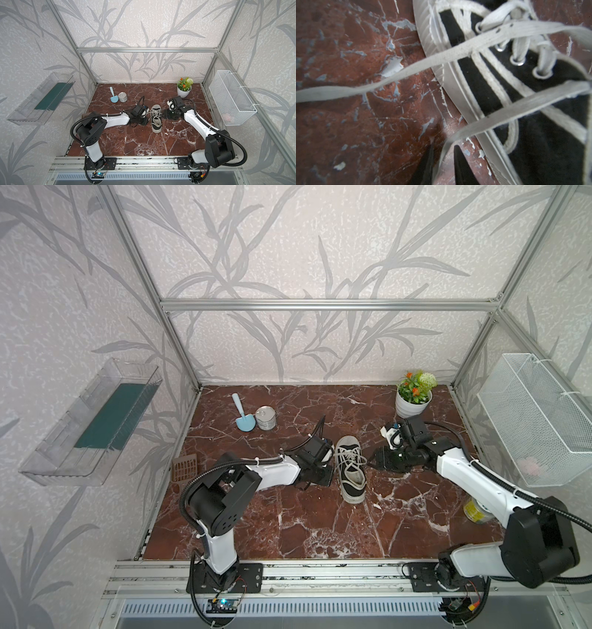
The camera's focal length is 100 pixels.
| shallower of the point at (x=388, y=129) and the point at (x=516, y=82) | The point at (x=516, y=82). |
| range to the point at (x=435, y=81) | 0.101 m. |
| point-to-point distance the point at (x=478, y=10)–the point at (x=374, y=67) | 0.088 m. |
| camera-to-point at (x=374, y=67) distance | 0.084 m. |
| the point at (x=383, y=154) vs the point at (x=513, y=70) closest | The point at (x=513, y=70). |
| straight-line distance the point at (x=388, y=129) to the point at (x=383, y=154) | 0.019 m. |
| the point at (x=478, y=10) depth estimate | 0.071 m. |
